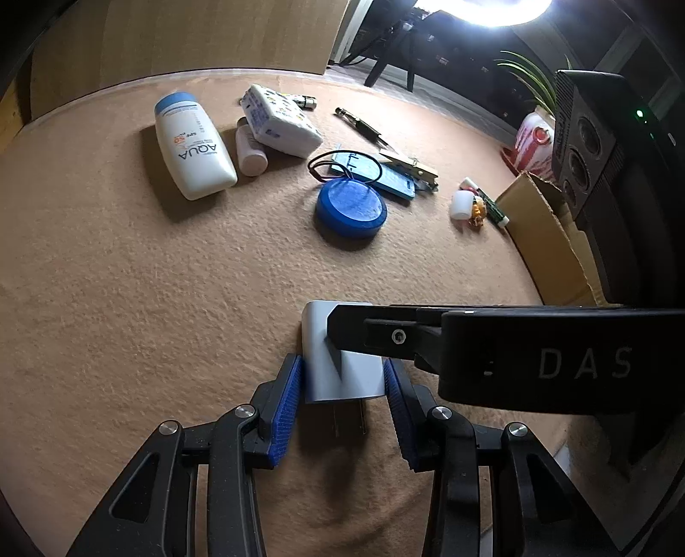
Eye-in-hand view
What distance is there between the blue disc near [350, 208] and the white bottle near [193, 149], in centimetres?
12 centimetres
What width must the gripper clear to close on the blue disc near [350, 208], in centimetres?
5 centimetres
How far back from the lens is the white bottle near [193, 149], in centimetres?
14 centimetres
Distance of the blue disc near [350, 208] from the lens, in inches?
7 inches
